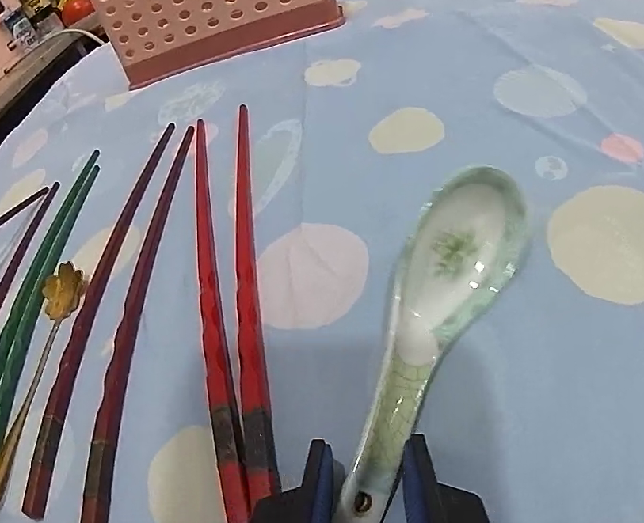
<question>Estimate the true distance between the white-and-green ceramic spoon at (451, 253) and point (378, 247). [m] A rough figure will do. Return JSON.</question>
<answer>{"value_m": 0.03}</answer>
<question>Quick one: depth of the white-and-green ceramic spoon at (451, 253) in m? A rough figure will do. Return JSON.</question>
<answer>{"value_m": 0.15}</answer>
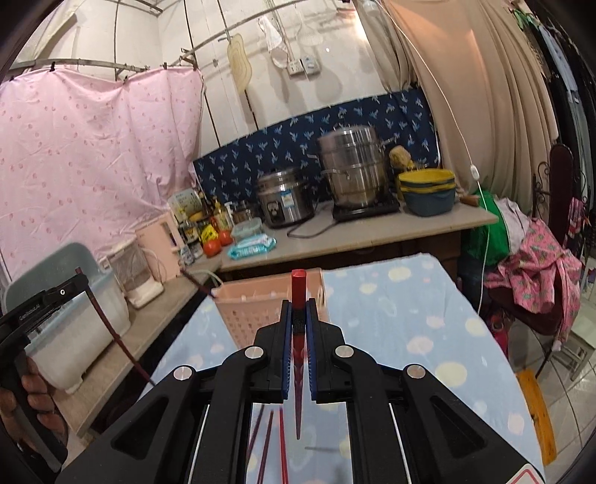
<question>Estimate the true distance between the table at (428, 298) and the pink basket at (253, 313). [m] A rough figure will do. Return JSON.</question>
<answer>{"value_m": 0.36}</answer>
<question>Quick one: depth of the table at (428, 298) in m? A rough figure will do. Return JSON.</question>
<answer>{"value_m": 0.43}</answer>
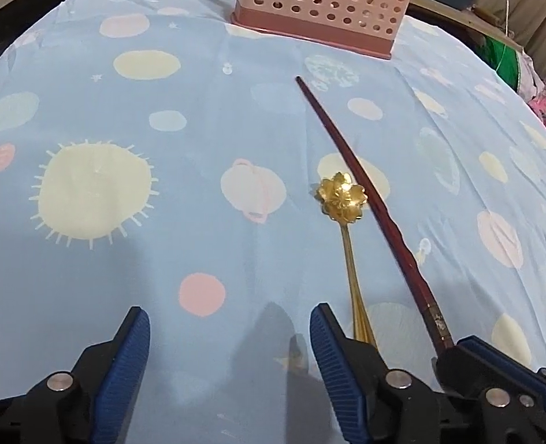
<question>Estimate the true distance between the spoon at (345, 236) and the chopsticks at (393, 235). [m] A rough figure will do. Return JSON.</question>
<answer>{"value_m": 0.03}</answer>
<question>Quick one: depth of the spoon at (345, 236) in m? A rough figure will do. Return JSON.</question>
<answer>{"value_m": 0.18}</answer>
